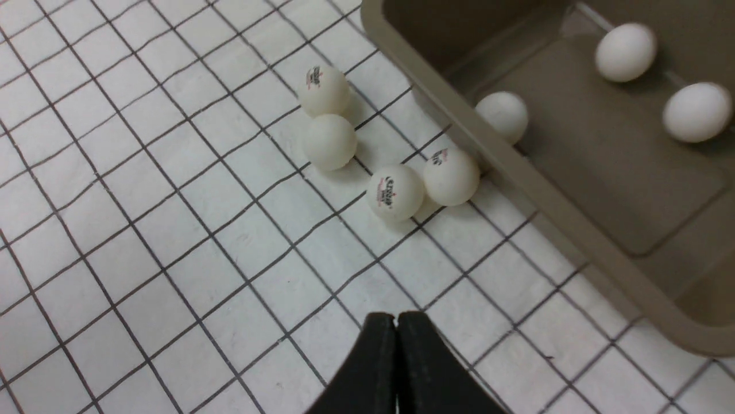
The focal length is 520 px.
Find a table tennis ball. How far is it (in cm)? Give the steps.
Position in the image: (450, 170)
Edges: (451, 148), (451, 205)
Size in pixels = 205 - 148 = 57 px
True size ~ 3.9 cm
Distance = focal length * true size / size in pixels = 520 * 3.9 / 57 = 35.6 cm
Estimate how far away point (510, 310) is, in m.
0.35
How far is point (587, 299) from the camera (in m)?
0.35
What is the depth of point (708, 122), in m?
0.36
